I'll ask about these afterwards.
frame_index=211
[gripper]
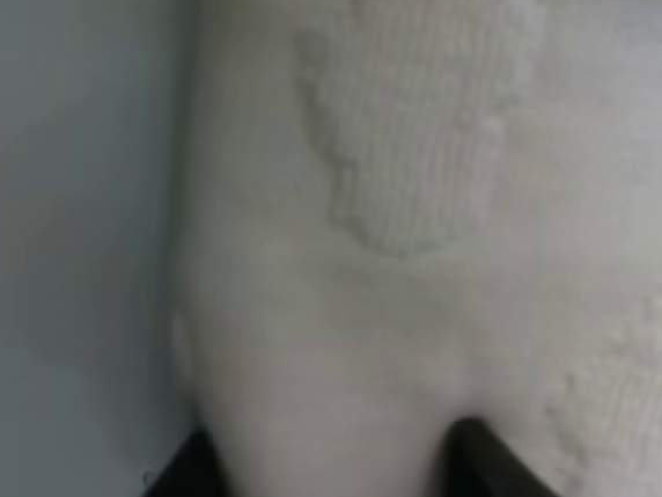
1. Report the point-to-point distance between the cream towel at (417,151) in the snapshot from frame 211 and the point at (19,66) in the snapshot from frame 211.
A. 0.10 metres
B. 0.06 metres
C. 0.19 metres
B
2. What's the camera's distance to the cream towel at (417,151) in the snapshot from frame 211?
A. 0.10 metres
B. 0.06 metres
A
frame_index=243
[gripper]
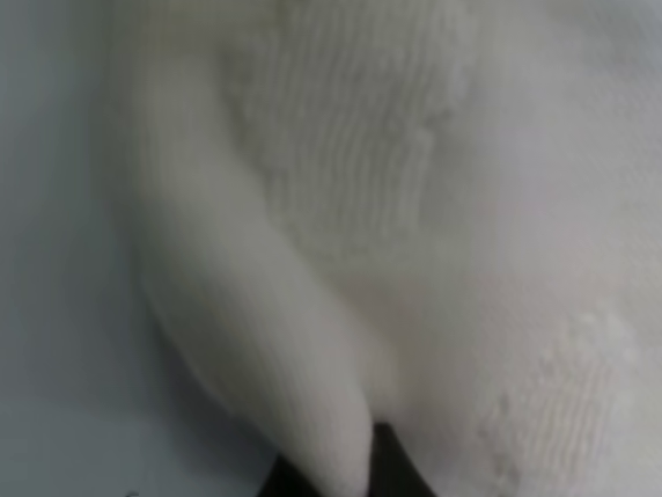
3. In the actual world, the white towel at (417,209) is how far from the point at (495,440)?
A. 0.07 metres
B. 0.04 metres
B
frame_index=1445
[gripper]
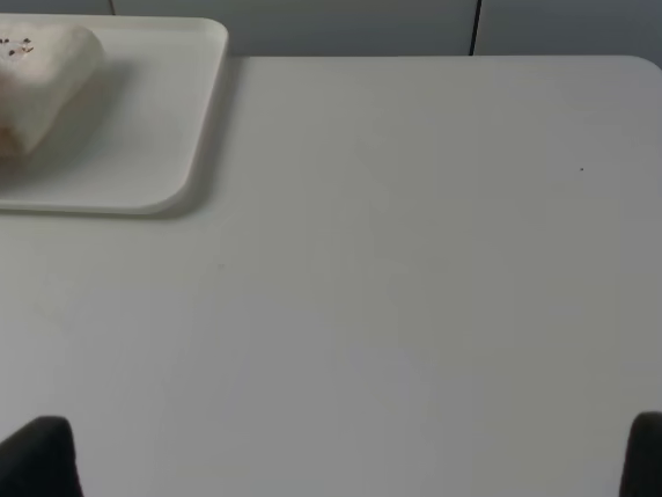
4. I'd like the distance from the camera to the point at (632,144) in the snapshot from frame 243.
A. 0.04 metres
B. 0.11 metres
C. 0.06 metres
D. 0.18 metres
B
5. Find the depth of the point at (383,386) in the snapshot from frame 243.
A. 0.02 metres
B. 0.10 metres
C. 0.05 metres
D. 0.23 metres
B
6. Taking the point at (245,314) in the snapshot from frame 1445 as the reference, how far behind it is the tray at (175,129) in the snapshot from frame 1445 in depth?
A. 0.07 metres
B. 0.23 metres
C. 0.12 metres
C
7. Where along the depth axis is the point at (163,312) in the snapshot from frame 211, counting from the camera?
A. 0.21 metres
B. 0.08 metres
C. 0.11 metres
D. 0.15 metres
C
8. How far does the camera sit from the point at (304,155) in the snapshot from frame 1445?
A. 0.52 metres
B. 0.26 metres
A
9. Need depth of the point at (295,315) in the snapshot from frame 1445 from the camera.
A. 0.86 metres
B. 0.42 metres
B
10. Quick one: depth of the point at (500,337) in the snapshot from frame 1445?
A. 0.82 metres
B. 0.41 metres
B
